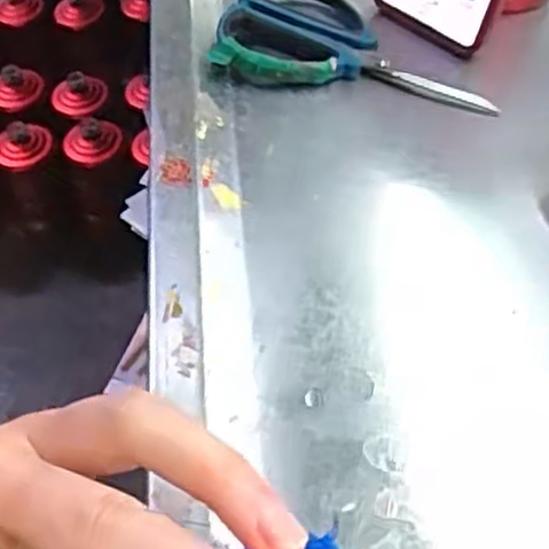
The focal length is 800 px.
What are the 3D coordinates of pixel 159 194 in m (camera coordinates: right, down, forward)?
(-0.058, -0.040, 0.397)

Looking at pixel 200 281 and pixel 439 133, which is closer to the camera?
pixel 200 281

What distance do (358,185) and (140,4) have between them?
3.047 ft

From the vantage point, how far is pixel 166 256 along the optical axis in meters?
0.374

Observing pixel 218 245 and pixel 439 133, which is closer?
pixel 218 245

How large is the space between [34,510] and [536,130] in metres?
0.346

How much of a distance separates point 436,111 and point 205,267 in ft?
0.565

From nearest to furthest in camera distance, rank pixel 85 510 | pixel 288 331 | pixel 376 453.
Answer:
pixel 85 510
pixel 376 453
pixel 288 331

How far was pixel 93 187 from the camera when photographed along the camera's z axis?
1079mm

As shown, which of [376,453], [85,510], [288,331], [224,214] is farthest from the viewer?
[224,214]

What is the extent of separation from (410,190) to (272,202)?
71 mm

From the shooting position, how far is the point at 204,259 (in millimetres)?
370

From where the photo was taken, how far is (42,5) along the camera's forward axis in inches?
47.78

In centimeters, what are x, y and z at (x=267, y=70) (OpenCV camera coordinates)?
(-0.4, -11.7, 45.3)

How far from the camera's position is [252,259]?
0.378m

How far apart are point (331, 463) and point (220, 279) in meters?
0.100

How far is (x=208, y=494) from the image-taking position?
190mm

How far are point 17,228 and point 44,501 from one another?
999 millimetres

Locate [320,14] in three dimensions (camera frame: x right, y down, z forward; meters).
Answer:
(0.028, -0.160, 0.487)

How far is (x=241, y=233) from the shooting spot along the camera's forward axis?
0.388m

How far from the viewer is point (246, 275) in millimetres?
372

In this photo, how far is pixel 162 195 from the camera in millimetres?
397
